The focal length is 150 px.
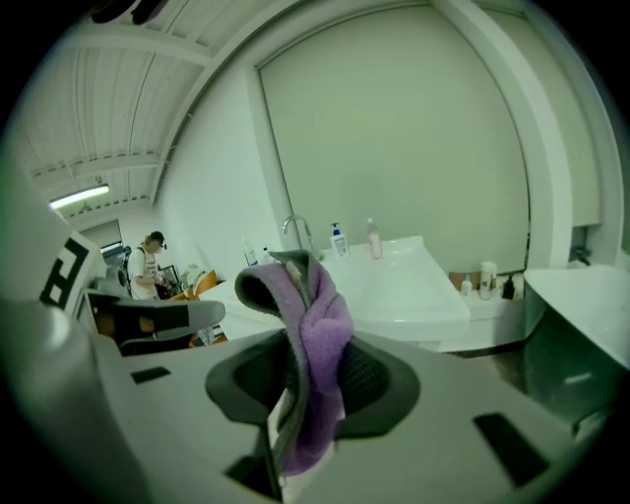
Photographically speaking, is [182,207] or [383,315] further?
[182,207]

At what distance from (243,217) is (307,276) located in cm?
108.2

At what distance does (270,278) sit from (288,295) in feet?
0.06

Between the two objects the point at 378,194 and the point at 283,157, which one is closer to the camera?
the point at 378,194

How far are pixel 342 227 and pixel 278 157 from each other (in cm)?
68.7

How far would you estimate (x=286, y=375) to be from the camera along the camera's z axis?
0.09m

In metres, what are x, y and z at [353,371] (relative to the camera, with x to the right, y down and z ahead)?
(0.022, 0.073, 0.076)

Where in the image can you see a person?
(148, 261)

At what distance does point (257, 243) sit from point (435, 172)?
3.857 feet

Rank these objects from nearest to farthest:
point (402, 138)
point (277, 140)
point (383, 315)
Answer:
point (383, 315) → point (402, 138) → point (277, 140)

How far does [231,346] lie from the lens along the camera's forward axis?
69 mm

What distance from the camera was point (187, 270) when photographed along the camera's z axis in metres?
1.60

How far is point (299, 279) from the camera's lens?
100 mm

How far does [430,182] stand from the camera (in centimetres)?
61.8

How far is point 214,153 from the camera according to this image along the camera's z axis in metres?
0.98

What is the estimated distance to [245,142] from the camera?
0.82 metres

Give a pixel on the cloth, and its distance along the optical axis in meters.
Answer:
(321, 336), 0.082 meters

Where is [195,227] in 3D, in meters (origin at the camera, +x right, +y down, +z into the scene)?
(-1.425, -0.305, 1.432)

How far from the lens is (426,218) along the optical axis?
26.81 inches
